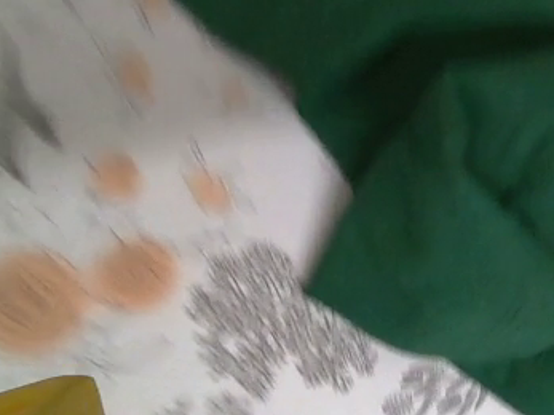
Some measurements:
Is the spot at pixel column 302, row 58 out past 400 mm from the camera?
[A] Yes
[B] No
[B] No

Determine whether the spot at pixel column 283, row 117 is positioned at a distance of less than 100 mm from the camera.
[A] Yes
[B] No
[B] No

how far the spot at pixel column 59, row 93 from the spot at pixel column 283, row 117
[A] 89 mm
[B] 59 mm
[A] 89 mm

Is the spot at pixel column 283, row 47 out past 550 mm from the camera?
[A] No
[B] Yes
[A] No

